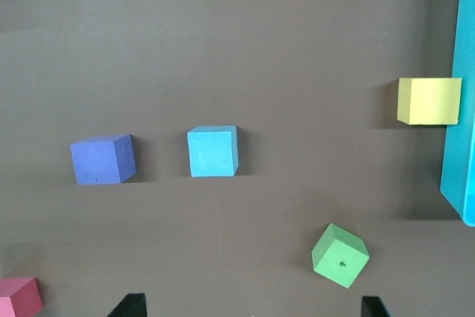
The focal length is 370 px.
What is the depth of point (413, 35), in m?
0.506
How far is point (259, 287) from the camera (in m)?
0.611
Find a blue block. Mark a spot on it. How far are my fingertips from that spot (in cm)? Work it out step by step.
Where the fingertips would meet: at (257, 304), depth ≈ 16.4 cm
Blue block: at (104, 159), depth ≈ 50.0 cm
Forward = object depth - fingertip depth = 50.0 - 16.4 = 33.6 cm
Right of the fingertips ≈ -23.3 cm
Down from the fingertips ≈ -7.5 cm
Distance = sqrt(forward^2 + right^2 + down^2) = sqrt(33.6^2 + (-23.3)^2 + (-7.5)^2) = 41.6 cm
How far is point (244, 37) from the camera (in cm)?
51.2
